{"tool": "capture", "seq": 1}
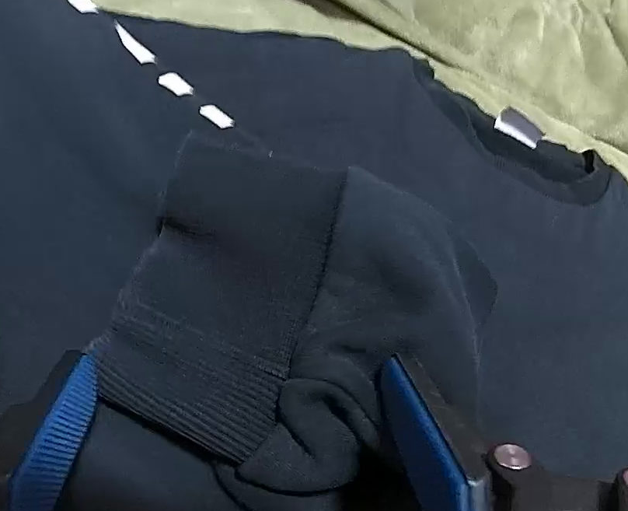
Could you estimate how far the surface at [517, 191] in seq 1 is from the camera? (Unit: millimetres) It's roughly 252 mm from the lens.
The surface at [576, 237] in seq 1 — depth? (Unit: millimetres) 246 mm.
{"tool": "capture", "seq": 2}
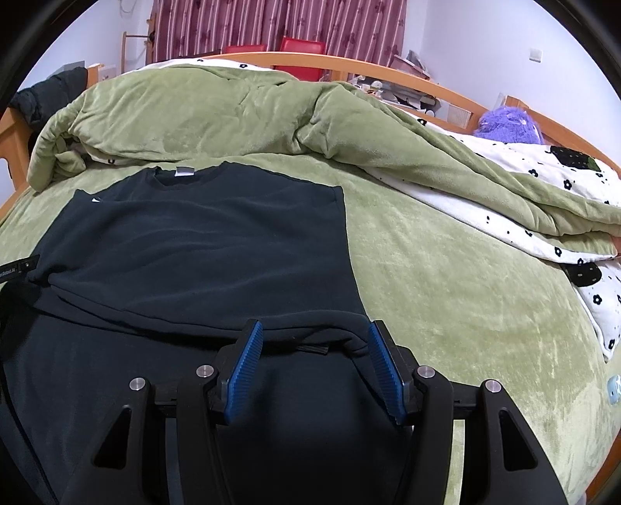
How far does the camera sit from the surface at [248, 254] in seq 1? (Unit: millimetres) About 128 mm.
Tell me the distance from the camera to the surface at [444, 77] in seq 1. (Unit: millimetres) It's about 342 mm away.
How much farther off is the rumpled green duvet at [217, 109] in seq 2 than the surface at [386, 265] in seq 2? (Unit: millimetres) Around 169 mm deeper.
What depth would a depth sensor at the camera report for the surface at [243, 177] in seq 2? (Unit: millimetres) 357 mm or so.
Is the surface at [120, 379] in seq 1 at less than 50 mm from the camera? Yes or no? no
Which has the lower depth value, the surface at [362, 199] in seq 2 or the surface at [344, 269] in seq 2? The closer one is the surface at [344, 269] in seq 2.
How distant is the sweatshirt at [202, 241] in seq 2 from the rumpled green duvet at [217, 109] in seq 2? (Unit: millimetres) Roughly 405 mm.
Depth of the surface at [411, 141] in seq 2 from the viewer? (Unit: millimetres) Around 378 mm.
